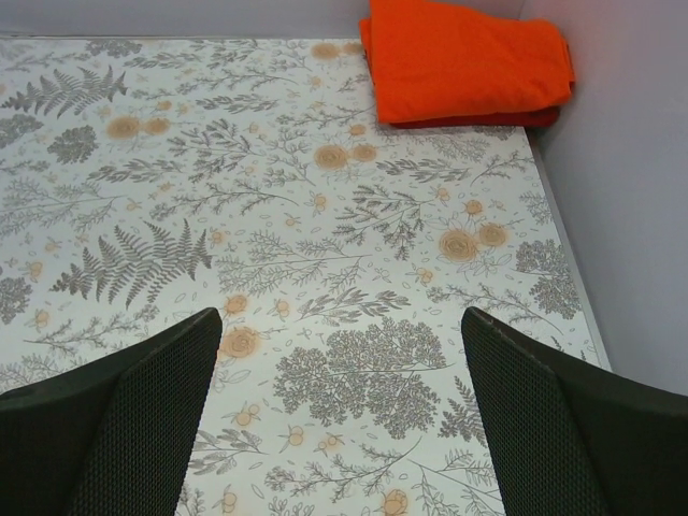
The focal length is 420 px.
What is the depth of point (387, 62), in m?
0.523
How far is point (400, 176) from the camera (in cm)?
48.7
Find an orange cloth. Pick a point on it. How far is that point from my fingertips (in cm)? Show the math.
Where the fingertips would meet: pixel (340, 317), depth ≈ 14.9 cm
Orange cloth: pixel (445, 59), depth ≈ 50.9 cm
Ahead = object depth - fingertip depth = 50.9 - 14.9 = 36.0 cm
Right of the fingertips ≈ 12.4 cm
Down from the fingertips ≈ -26.6 cm
Straight-line distance = √(ahead² + right² + down²) = √(36.0² + 12.4² + (-26.6)²) = 46.4 cm
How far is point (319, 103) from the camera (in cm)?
54.5
